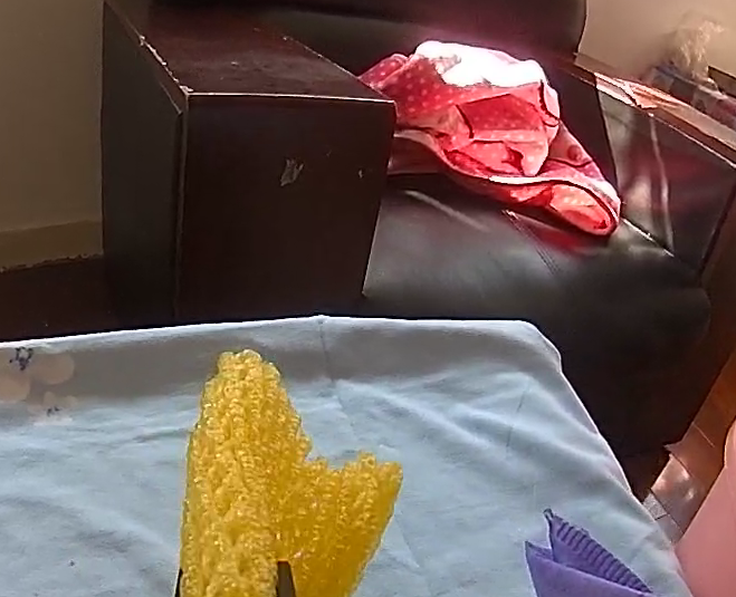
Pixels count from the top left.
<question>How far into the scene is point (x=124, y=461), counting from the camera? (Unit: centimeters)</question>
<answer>26.6</answer>
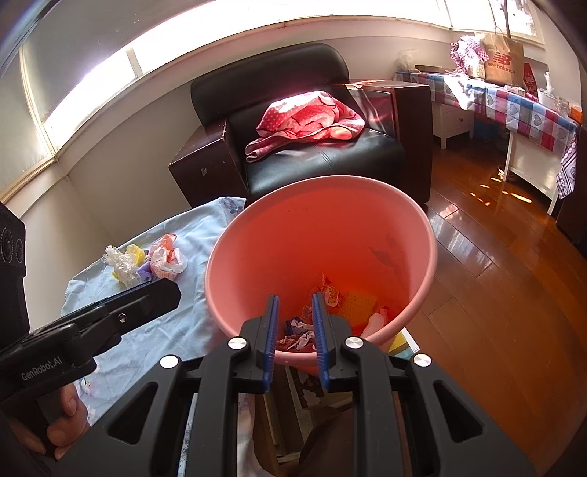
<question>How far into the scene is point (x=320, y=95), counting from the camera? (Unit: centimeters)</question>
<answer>77.1</answer>
